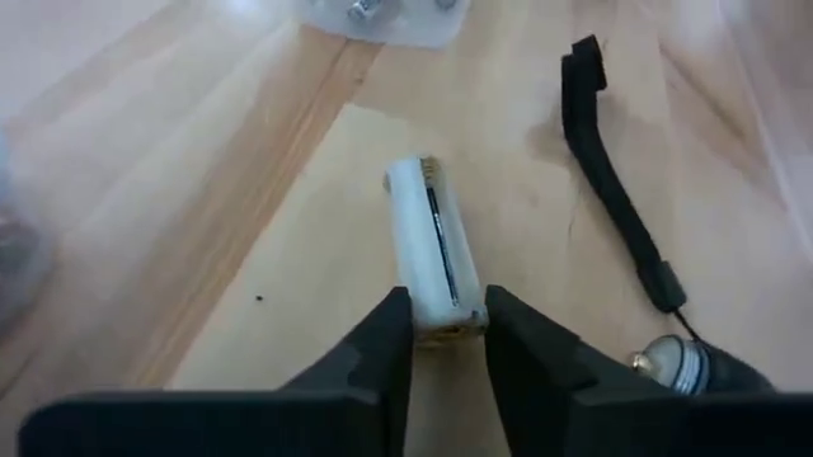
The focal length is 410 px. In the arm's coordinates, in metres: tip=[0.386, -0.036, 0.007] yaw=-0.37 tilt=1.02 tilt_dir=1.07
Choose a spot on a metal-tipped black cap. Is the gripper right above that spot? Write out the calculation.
Metal-tipped black cap: at (681, 366)
Where the gripper would land: (448, 305)
Error right in the picture: about 0.053 m
Error up in the picture: about -0.018 m
Picture right, in the arm's axes = (cos(yaw), sin(yaw)) = (cos(-0.37), sin(-0.37)) = (0.932, -0.362)
Picture up, in the arm's axes = (-sin(yaw), cos(yaw)) = (0.362, 0.932)
Move = error right * picture right + error up * picture up = 0.053 * (0.932, -0.362) + (-0.018) * (0.362, 0.932) = (0.043, -0.036) m
Target = tip + move = (0.386, -0.036) + (0.043, -0.036) = (0.429, -0.072) m
Length of the move = sqrt(0.043^2 + (-0.036)^2) = 0.056 m
Lined up (within 0.02 m)? 0.056 >= 0.02, so no
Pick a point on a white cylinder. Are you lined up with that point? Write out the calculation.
White cylinder: at (430, 241)
Where the gripper would land: (448, 305)
Error right in the picture: about -0.007 m
Error up in the picture: about 0.012 m
Picture right, in the arm's axes = (cos(yaw), sin(yaw)) = (cos(-0.37), sin(-0.37)) = (0.932, -0.362)
Picture up, in the arm's axes = (-sin(yaw), cos(yaw)) = (0.362, 0.932)
Move = error right * picture right + error up * picture up = -0.007 * (0.932, -0.362) + 0.012 * (0.362, 0.932) = (-0.002, 0.014) m
Target = tip + move = (0.386, -0.036) + (-0.002, 0.014) = (0.384, -0.022) m
Length of the move = sqrt((-0.002)^2 + 0.014^2) = 0.014 m
Lined up (within 0.02 m)? 0.014 < 0.02, so yes
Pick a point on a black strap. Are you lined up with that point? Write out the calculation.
Black strap: at (610, 178)
Where the gripper would land: (448, 305)
Error right in the picture: about 0.065 m
Error up in the picture: about 0.057 m
Picture right, in the arm's axes = (cos(yaw), sin(yaw)) = (cos(-0.37), sin(-0.37)) = (0.932, -0.362)
Picture up, in the arm's axes = (-sin(yaw), cos(yaw)) = (0.362, 0.932)
Move = error right * picture right + error up * picture up = 0.065 * (0.932, -0.362) + 0.057 * (0.362, 0.932) = (0.081, 0.030) m
Target = tip + move = (0.386, -0.036) + (0.081, 0.030) = (0.467, -0.006) m
Length of the move = sqrt(0.081^2 + 0.030^2) = 0.086 m
Lined up (within 0.02 m)? 0.086 >= 0.02, so no
